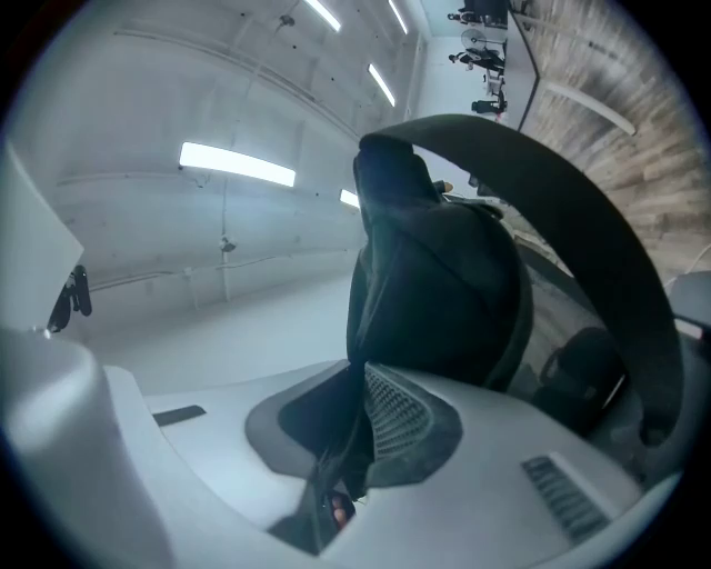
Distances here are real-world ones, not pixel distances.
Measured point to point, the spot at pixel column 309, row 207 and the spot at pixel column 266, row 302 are 5.5 feet apart.
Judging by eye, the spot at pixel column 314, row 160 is 7.9 feet from the camera.
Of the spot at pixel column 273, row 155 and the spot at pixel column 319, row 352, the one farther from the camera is the spot at pixel column 273, row 155.
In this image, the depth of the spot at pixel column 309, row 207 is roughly 8.5 feet.
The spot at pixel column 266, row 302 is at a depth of 6.4 feet.
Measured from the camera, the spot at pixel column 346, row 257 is 11.9 feet away.
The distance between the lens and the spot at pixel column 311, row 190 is 8.3 feet.
